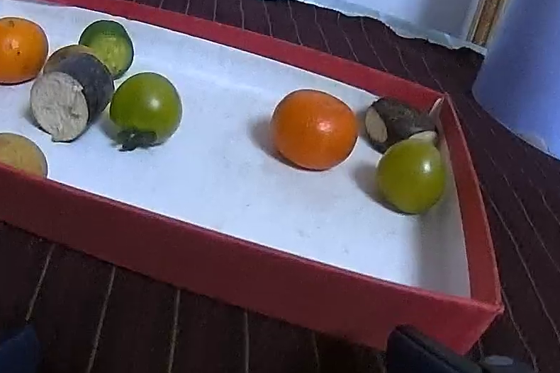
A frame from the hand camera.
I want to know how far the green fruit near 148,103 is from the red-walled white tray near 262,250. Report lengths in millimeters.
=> Approximately 107 mm
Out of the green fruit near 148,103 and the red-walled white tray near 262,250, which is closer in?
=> The red-walled white tray
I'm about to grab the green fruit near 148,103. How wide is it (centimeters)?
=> Approximately 3.2 cm
